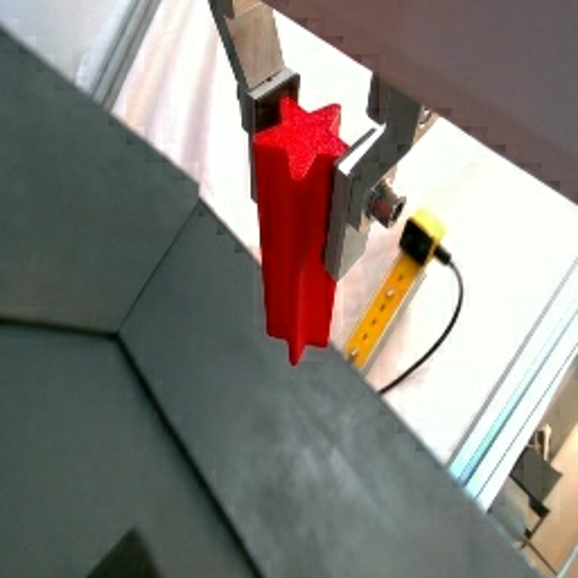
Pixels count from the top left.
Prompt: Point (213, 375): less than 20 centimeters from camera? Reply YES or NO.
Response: NO

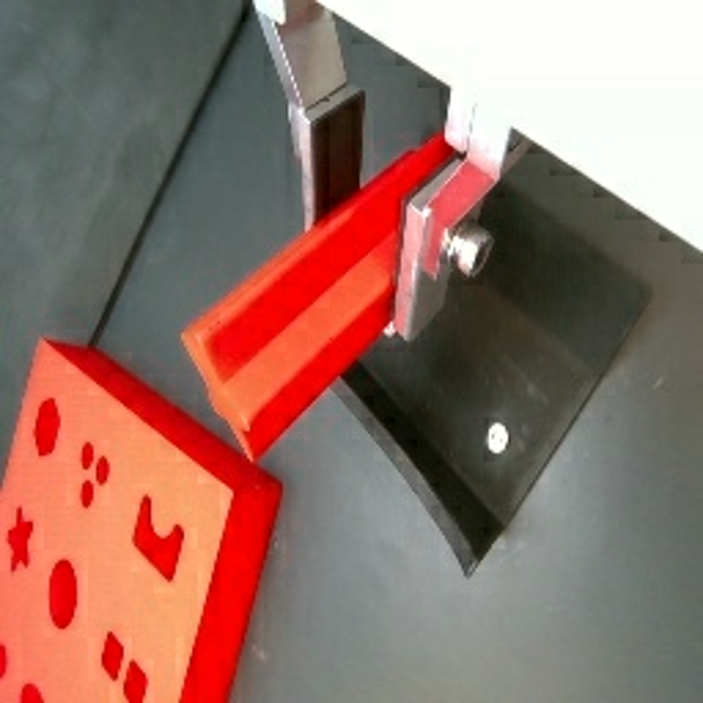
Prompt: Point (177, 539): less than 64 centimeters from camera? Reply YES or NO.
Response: YES

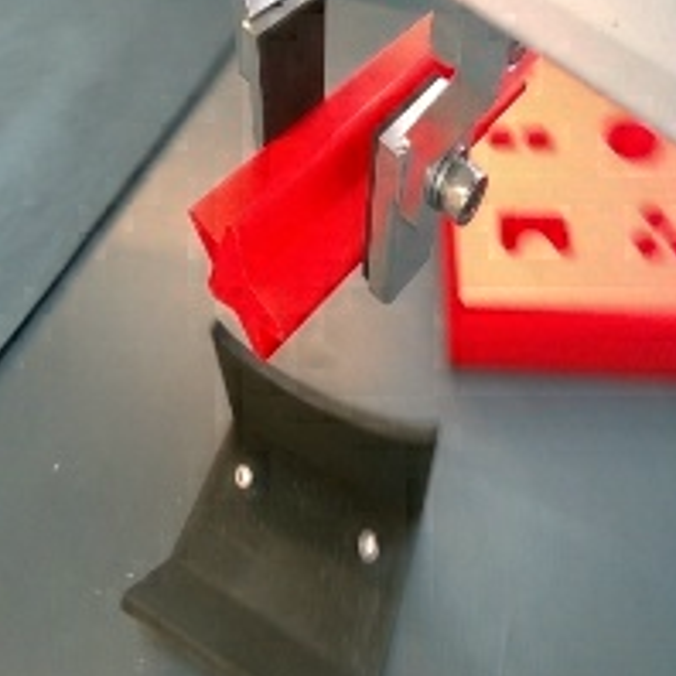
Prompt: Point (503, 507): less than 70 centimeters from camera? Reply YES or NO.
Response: YES

